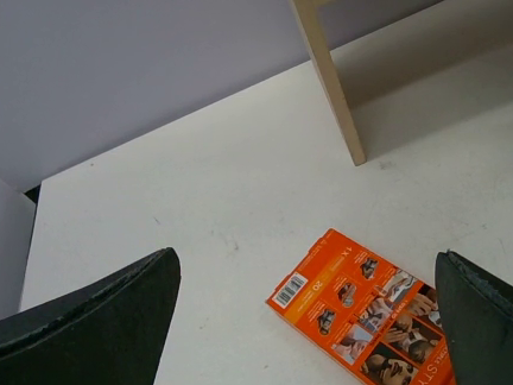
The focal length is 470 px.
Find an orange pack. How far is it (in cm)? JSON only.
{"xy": [367, 313], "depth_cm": 40.4}
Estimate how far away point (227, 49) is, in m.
0.658
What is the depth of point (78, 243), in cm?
61.0
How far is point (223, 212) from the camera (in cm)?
56.3
